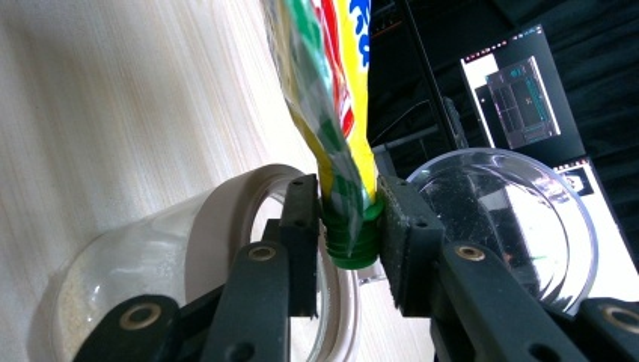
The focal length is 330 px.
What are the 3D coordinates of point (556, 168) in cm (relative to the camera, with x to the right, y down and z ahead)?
(117.4, -6.3, 160.5)

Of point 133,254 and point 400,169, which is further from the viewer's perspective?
point 400,169

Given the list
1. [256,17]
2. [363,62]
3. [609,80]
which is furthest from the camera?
[609,80]

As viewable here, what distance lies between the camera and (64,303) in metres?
0.12

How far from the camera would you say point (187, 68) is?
0.23 meters

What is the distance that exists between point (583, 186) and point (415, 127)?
34.09 inches

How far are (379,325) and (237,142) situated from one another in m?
0.27

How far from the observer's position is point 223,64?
0.27 meters

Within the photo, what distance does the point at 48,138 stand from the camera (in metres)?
0.14

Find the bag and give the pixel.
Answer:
(336, 91)

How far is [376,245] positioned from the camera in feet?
0.30

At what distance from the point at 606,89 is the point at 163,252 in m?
2.61

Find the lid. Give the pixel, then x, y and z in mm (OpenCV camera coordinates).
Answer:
(513,227), at (88, 21, 148)

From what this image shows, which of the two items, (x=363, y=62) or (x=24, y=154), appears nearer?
(x=363, y=62)

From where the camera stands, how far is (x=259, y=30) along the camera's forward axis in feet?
1.15

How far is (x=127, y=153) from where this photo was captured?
0.17 m

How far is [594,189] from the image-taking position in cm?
155.4

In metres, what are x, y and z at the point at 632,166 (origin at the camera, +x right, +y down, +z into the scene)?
(1.866, -0.085, 1.941)

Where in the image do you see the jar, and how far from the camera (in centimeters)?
(195, 255), 9.1 centimeters

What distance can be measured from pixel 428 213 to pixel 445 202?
0.09 metres
